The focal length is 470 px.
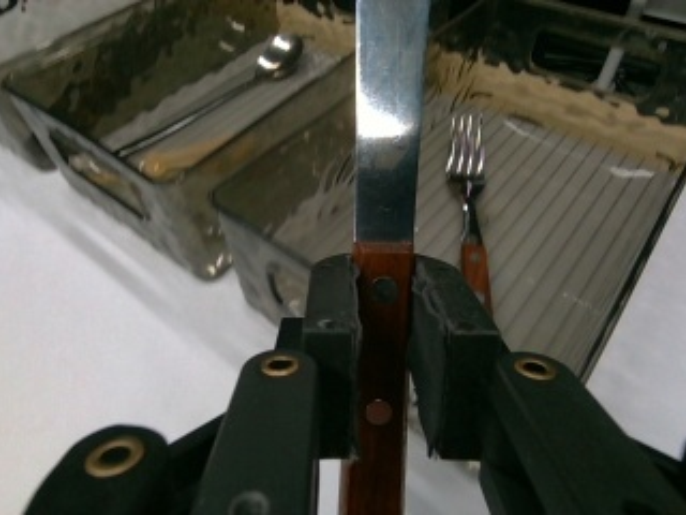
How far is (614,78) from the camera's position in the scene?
296 mm

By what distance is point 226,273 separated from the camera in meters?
0.265

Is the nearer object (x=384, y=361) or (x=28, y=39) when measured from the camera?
(x=384, y=361)

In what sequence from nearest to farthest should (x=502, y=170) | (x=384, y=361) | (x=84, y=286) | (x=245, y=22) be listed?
1. (x=384, y=361)
2. (x=84, y=286)
3. (x=502, y=170)
4. (x=245, y=22)

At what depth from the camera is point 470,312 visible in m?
0.077

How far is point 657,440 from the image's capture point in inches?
7.81

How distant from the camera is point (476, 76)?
0.350 m

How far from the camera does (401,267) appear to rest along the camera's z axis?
91 millimetres

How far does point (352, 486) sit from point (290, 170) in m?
0.165

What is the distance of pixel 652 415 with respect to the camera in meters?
0.205

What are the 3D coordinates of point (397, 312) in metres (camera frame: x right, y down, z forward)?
(0.011, 0.011, 0.091)

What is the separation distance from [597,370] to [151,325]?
0.733 ft

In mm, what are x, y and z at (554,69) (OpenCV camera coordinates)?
(144, -128, 318)

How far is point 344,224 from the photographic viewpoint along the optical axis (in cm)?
28.2

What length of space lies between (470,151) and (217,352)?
0.212 metres

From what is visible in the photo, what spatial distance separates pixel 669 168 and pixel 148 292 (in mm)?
332

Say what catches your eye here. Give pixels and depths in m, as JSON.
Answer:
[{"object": "blade", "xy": [393, 119], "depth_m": 0.081}]

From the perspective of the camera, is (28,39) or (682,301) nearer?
(682,301)
